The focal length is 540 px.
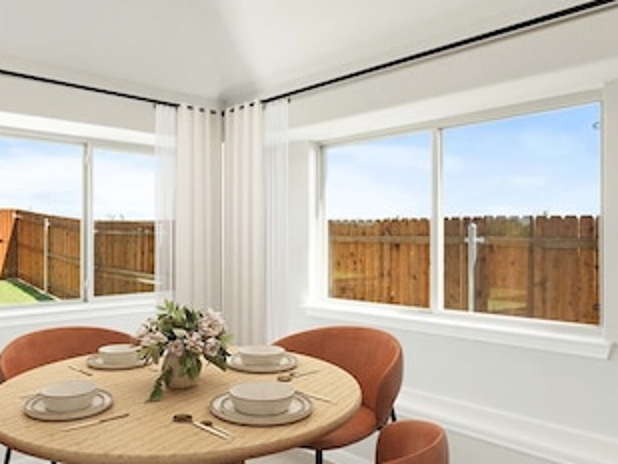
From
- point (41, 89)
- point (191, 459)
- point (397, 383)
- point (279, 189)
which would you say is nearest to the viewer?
point (191, 459)

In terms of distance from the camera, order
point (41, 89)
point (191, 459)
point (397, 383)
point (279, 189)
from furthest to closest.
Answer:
point (279, 189), point (41, 89), point (397, 383), point (191, 459)

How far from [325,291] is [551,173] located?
1730mm

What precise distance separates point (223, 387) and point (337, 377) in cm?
45

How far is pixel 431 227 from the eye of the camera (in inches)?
138

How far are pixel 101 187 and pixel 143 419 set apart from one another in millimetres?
2729

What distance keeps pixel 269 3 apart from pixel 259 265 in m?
1.70

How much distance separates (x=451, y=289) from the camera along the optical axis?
11.3ft

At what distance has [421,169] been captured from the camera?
11.7 feet

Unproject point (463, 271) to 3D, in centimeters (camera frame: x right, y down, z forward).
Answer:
(90, 24, 338)

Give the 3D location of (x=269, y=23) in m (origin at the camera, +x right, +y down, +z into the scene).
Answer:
(-0.28, -1.32, 3.44)

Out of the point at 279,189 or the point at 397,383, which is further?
the point at 279,189

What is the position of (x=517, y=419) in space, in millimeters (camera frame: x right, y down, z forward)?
(1040, 964, 2899)

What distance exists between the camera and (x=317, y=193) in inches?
161

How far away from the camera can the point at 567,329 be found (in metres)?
2.95

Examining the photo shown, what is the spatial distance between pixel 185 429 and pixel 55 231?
274 centimetres

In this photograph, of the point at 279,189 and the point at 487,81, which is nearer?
the point at 487,81

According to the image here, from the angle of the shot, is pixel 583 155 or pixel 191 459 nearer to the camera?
pixel 191 459

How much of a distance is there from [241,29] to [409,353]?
2344 mm

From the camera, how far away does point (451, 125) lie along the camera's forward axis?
3.42 metres

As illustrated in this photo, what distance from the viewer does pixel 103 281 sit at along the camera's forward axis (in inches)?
155

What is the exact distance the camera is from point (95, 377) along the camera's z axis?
6.68 ft

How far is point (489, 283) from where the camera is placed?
10.7 ft
